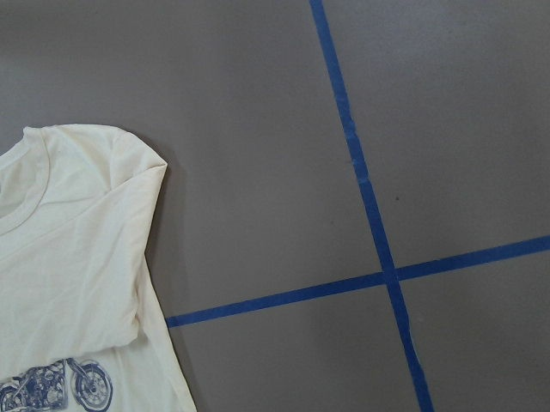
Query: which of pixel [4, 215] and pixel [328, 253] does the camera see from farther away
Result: pixel [4, 215]
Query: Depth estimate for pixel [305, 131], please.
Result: ~33.4 centimetres
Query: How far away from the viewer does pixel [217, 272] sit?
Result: ~36.0 centimetres
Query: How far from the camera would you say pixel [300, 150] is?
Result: ~33.6 centimetres
